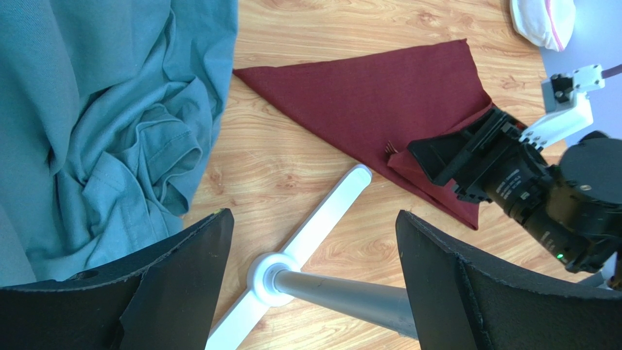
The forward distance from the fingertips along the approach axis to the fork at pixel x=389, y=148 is 0.266 meters.
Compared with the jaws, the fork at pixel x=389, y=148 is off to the right.
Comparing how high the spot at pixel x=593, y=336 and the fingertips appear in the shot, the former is lower.
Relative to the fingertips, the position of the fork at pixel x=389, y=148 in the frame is higher.
